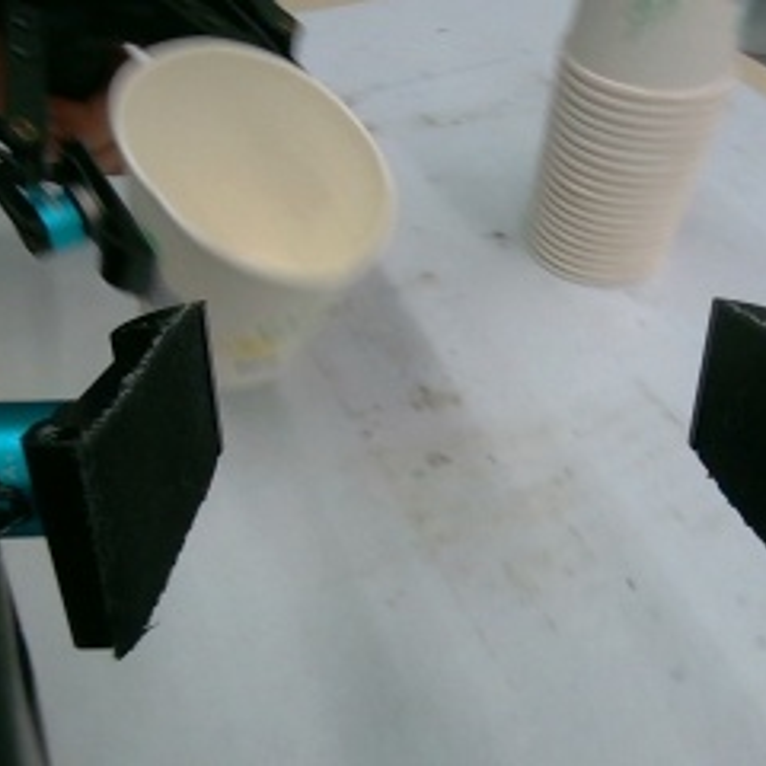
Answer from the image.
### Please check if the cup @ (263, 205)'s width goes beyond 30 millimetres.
yes

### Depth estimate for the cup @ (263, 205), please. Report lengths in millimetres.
It's 195 millimetres away.

